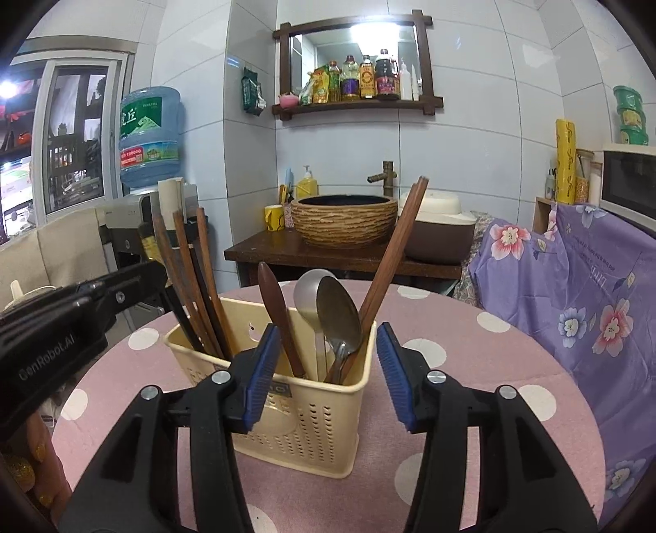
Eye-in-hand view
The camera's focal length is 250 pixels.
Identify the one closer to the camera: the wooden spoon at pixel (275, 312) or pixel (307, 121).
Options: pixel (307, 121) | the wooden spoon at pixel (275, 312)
the wooden spoon at pixel (275, 312)
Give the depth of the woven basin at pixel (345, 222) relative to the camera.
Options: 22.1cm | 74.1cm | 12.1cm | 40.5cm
74.1cm
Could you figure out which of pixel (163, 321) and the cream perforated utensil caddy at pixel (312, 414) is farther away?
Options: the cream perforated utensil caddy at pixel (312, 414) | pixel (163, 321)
pixel (163, 321)
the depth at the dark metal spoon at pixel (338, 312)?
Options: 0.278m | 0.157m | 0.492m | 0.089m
0.157m
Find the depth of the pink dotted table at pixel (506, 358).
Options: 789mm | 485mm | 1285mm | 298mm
298mm
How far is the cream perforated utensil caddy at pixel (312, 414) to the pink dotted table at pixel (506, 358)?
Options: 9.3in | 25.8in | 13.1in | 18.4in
13.1in
